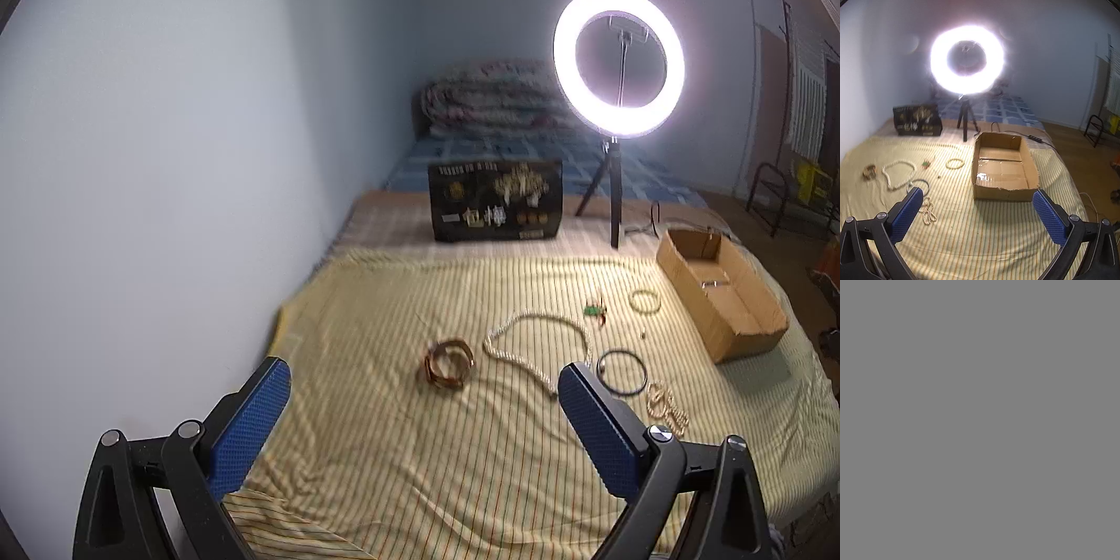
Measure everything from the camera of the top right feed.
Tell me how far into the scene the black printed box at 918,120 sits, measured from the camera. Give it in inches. Approximately 21.9 inches
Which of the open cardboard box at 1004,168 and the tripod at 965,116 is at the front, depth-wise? The open cardboard box
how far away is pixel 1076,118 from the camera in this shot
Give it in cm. Approximately 172.5 centimeters
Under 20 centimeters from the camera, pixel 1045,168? No
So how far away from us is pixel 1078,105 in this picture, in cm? Approximately 161.2 centimeters
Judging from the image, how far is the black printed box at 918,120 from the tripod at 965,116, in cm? Approximately 21.9 centimeters
